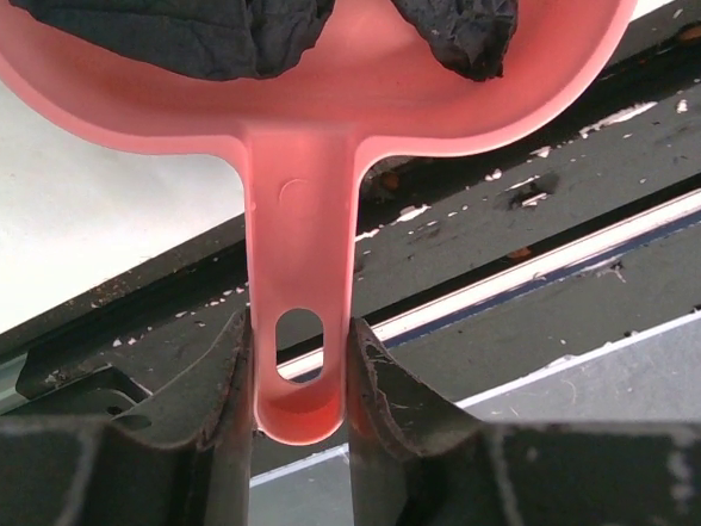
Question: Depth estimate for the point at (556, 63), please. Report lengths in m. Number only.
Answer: 0.117

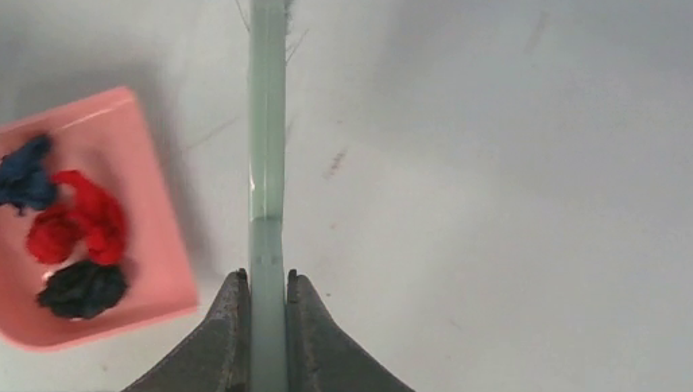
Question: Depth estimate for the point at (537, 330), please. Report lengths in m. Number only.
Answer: 0.372

